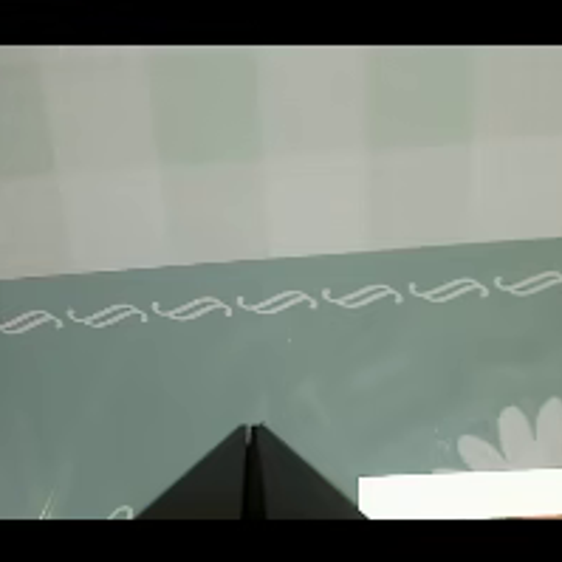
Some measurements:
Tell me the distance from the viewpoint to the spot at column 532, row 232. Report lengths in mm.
~274 mm.
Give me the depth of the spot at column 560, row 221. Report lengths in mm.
~274 mm.
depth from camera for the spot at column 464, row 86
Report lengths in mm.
~258 mm.
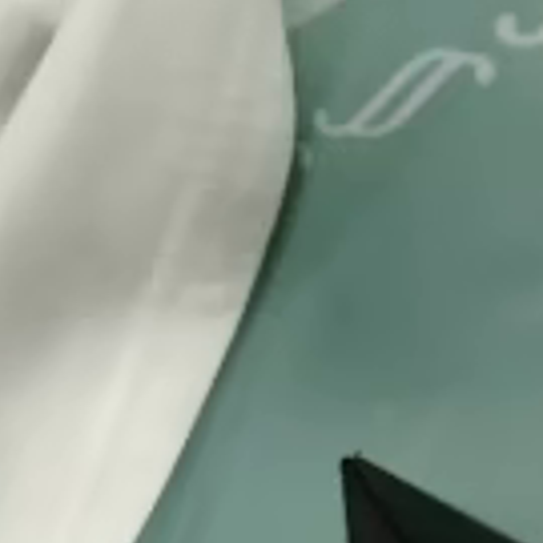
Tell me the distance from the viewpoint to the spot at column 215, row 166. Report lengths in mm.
~192 mm.
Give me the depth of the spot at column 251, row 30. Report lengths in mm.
~181 mm.
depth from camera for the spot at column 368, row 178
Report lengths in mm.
~177 mm.
